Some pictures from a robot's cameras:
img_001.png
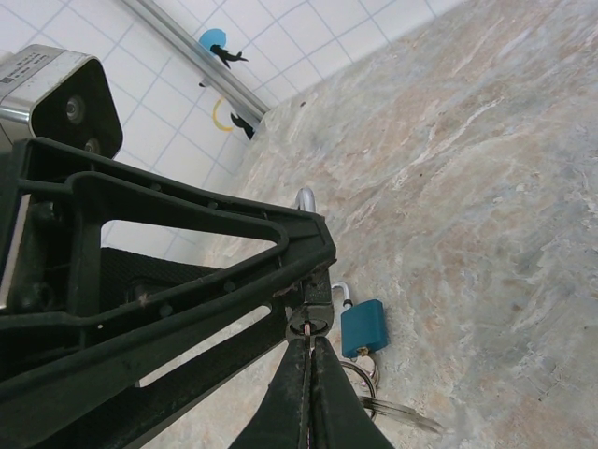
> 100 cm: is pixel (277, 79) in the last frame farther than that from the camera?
No.
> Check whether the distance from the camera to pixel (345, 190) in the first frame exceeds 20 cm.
Yes.
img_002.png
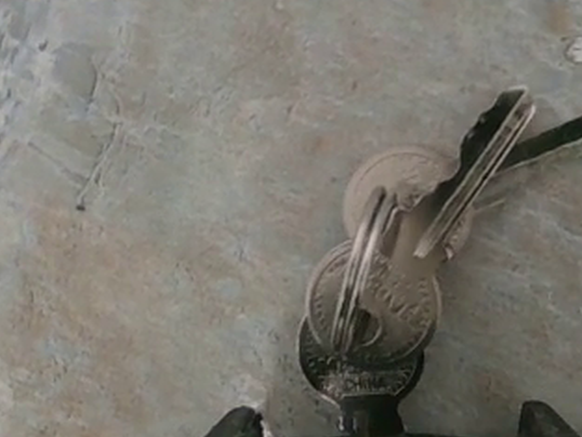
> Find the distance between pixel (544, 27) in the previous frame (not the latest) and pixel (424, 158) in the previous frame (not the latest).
15.4 cm.
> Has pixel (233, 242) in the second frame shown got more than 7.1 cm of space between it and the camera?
Yes.
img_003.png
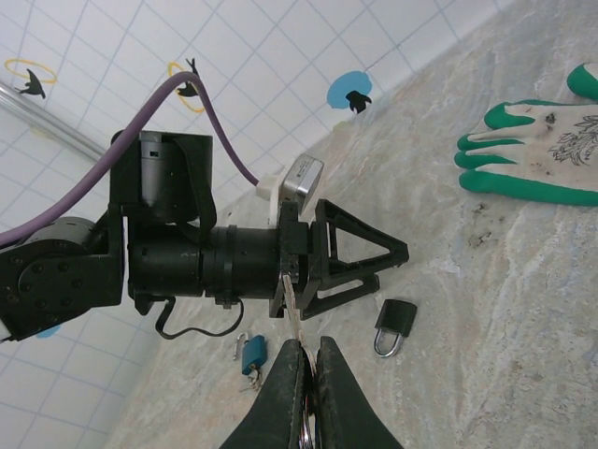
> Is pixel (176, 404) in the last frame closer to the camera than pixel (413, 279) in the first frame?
No.
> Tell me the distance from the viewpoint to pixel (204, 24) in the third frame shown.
61.3 cm.
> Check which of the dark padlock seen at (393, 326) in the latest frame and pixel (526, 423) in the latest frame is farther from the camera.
The dark padlock seen at (393, 326) in the latest frame.
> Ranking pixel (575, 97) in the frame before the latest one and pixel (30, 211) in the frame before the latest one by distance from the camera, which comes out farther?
Pixel (30, 211) in the frame before the latest one.
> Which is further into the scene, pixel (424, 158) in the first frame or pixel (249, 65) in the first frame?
Pixel (249, 65) in the first frame.
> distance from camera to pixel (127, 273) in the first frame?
12.6 cm.
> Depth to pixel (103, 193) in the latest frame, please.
88.4 cm.
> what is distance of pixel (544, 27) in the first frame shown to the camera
32.3 cm.
